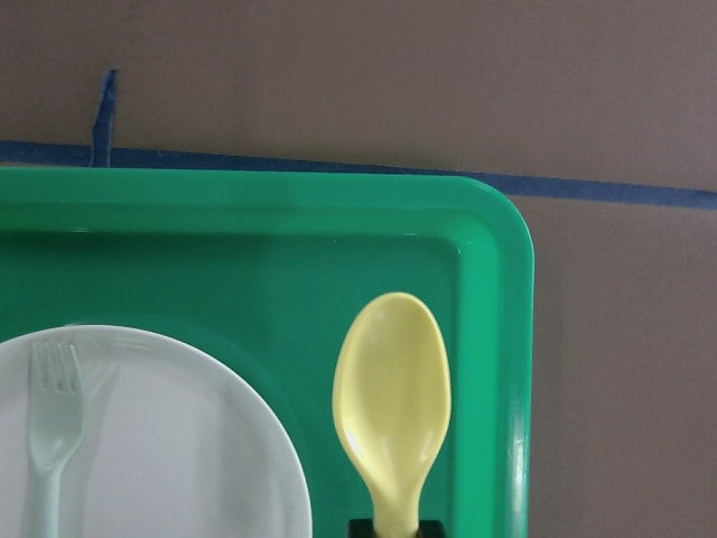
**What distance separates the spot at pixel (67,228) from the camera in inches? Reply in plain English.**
Around 9.2 inches.

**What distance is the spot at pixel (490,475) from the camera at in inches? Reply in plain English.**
That's 9.3 inches.

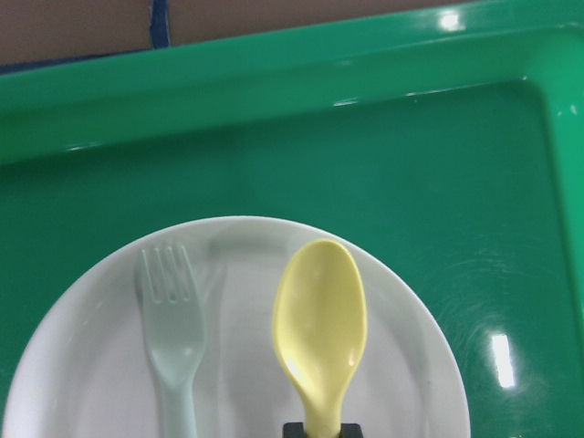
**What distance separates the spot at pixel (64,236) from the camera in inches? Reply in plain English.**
Around 7.4 inches.

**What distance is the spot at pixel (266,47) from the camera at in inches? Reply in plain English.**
That's 6.3 inches.

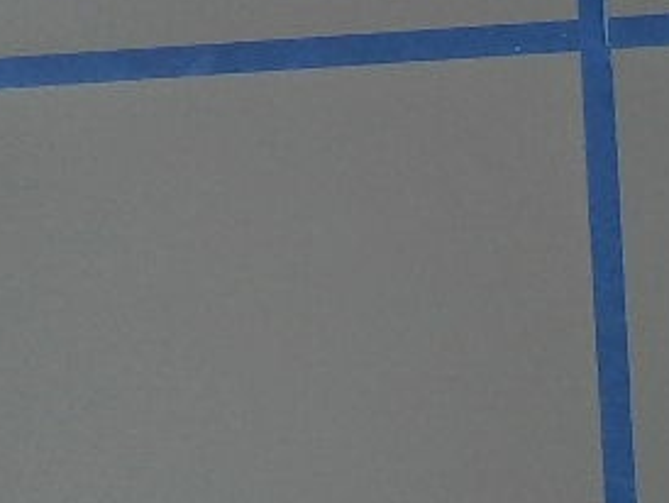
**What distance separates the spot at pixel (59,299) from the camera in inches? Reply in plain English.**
Around 15.8 inches.

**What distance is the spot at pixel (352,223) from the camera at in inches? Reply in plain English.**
That's 15.4 inches.

